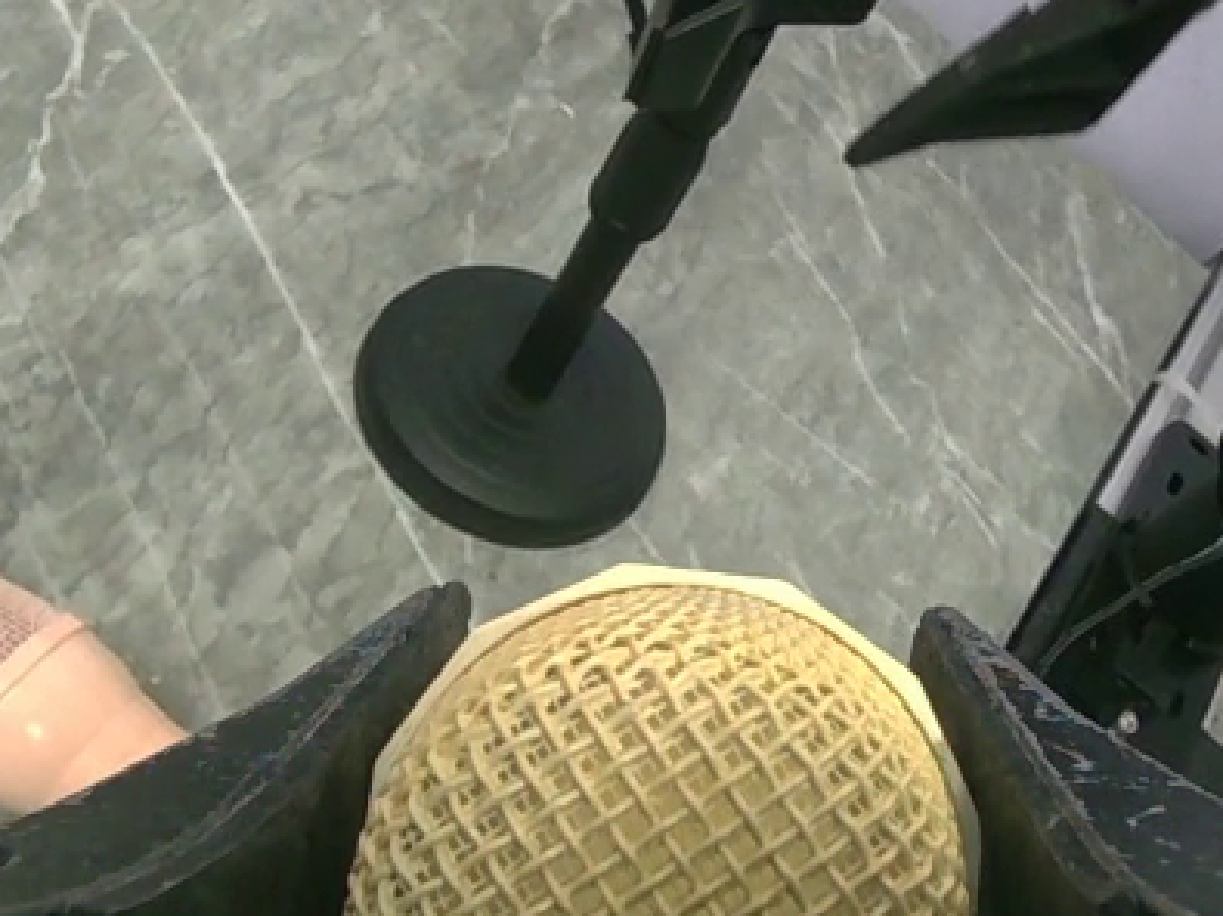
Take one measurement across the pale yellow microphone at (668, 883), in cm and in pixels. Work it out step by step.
Physical size ~ 4.3 cm
Opposite edges: (351, 883), (976, 883)
Apparent size = 976 - 351 = 625 px
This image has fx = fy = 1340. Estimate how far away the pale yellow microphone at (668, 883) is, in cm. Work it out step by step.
Depth = focal length * physical size / apparent size = 1340 * 4.3 / 625 = 9.2 cm
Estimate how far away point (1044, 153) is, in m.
0.730
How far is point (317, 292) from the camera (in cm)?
45.9
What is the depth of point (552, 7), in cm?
59.9
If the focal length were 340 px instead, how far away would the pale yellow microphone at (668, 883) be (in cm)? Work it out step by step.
Depth = focal length * physical size / apparent size = 340 * 4.3 / 625 = 2.3 cm
